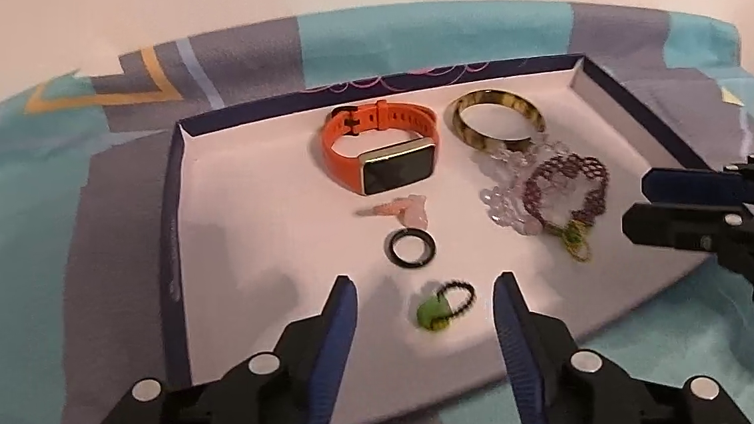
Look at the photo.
Tell me if the orange smartwatch is wider than 1.1 inches. Return JSON. -> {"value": true}
